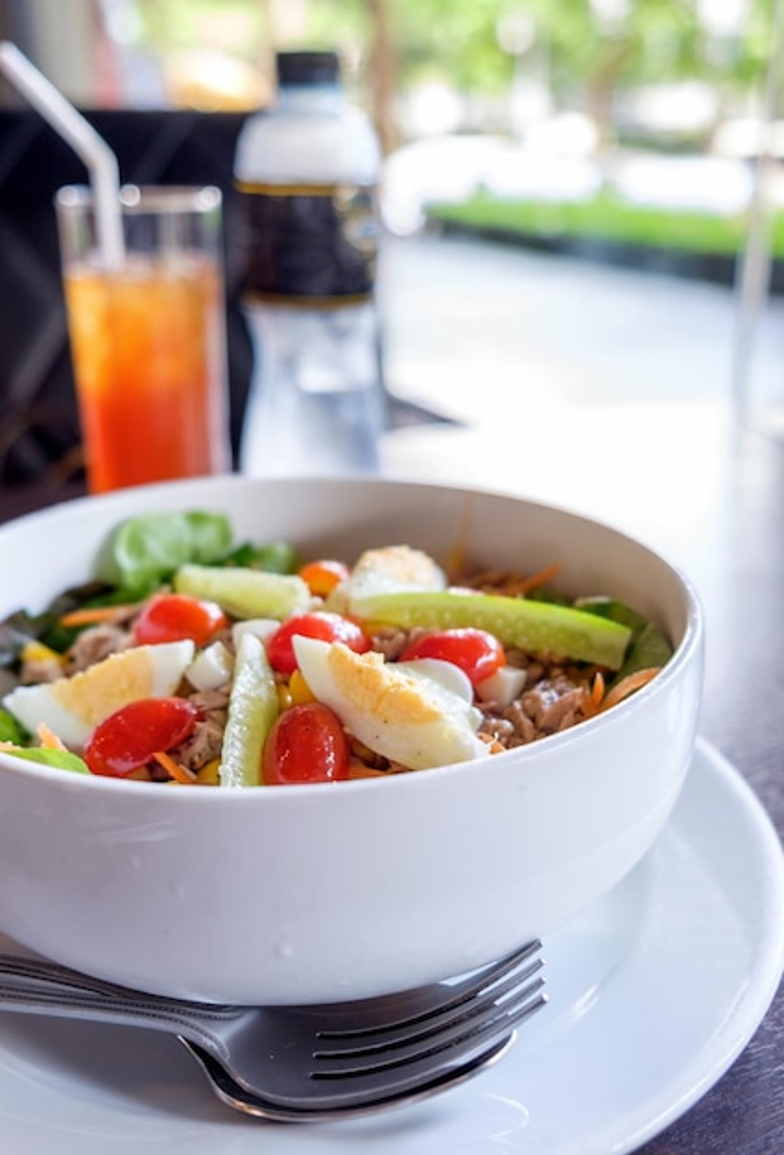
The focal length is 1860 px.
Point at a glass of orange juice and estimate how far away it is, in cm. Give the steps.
Position in the image: (148, 334)
Edges: (141, 187), (155, 478)
Span in the image = √((155 − 141)² + (478 − 187)²) = 291 px
True span ≈ 12.4 cm
Depth = focal length × true span / span in the image = 1860 × 12.4 / 291 = 79.3 cm
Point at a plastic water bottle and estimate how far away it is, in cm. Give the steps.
Position in the image: (312, 277)
Edges: (308, 52), (312, 473)
Span in the image = √((312 − 308)² + (473 − 52)²) = 421 px
True span ≈ 17.8 cm
Depth = focal length × true span / span in the image = 1860 × 17.8 / 421 = 78.6 cm
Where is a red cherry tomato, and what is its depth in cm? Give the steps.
Position in the image: (139, 735)
Edges: (85, 761), (196, 707)
Span in the image = √((196 − 85)² + (761 − 707)²) = 123 px
True span ≈ 3.1 cm
Depth = focal length × true span / span in the image = 1860 × 3.1 / 123 = 46.9 cm
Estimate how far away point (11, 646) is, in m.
0.54
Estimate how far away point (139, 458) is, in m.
0.79
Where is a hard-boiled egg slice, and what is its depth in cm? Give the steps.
Position in the image: (395, 703)
Edges: (296, 652), (487, 751)
Span in the image = √((487 − 296)² + (751 − 652)²) = 215 px
True span ≈ 5.3 cm
Depth = focal length × true span / span in the image = 1860 × 5.3 / 215 = 45.9 cm
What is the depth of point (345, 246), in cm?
75.3
